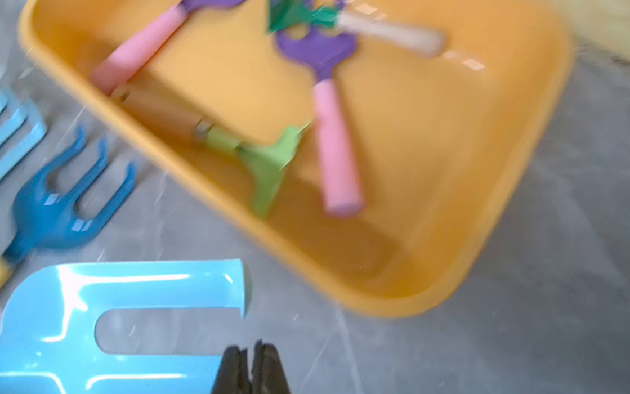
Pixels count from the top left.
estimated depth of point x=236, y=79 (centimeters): 32.9
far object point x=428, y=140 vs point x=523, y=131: point x=428, y=140
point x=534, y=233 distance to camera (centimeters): 31.3
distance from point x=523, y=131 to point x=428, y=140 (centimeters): 8.2
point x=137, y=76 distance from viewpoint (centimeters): 31.4
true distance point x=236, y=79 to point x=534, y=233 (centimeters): 25.4
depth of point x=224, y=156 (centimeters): 29.7
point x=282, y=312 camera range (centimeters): 27.8
